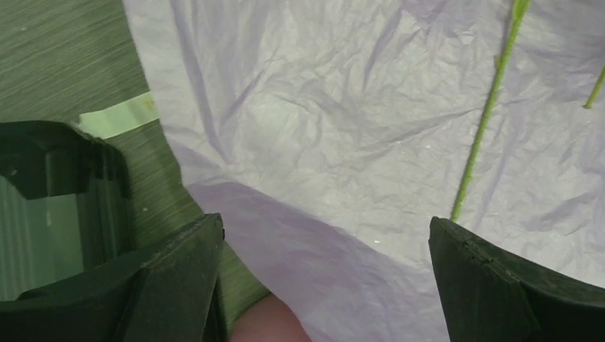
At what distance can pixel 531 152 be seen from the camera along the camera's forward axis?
1.198ft

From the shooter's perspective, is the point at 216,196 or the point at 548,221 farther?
the point at 548,221

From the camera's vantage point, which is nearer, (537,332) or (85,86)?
(537,332)

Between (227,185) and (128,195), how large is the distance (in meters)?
0.081

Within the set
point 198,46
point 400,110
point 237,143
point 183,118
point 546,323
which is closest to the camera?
point 546,323

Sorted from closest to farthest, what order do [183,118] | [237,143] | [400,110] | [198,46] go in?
[198,46] < [183,118] < [237,143] < [400,110]

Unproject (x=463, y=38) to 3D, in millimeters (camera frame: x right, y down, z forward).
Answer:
(159, -130, 369)

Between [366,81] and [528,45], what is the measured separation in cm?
17.8

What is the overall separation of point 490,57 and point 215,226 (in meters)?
0.343

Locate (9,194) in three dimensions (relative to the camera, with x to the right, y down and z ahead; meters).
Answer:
(-0.170, 0.014, 0.237)

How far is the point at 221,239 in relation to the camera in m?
0.151

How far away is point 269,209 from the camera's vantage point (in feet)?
1.065

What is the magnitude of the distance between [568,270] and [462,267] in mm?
329

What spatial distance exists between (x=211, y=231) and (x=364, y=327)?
7.16 inches

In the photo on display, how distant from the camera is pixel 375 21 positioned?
0.348 m

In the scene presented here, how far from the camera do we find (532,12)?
37.9 cm

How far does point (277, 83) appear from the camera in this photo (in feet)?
1.090

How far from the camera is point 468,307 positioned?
103 millimetres

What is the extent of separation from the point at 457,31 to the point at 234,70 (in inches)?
8.71

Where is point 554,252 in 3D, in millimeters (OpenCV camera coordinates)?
(244, 79, 354)

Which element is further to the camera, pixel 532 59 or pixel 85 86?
pixel 532 59

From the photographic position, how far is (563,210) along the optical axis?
0.361 meters

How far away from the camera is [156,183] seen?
1.127 ft
